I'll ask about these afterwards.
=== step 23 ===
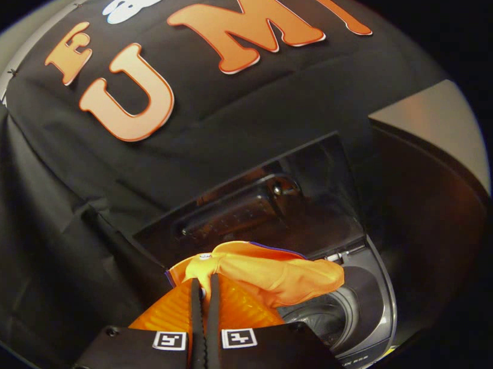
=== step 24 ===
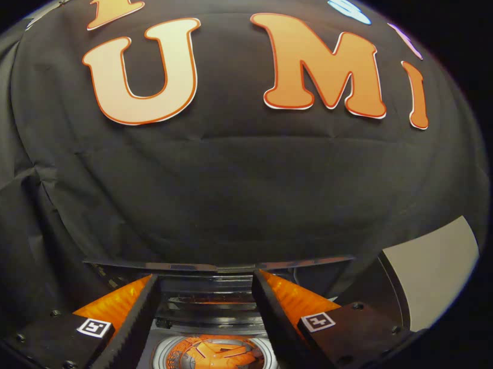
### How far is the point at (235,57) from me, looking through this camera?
Around 36.9 centimeters

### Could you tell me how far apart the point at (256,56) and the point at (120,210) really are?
Around 68.6 centimeters

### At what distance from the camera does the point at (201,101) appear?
Around 42.3 centimeters

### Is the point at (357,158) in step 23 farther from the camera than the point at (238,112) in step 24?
Yes

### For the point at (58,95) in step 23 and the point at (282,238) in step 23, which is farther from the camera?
The point at (58,95) in step 23

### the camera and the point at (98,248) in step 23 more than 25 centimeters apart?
Yes

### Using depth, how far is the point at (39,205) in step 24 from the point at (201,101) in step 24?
Around 62.0 centimeters

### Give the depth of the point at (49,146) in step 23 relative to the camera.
Around 49.4 centimeters

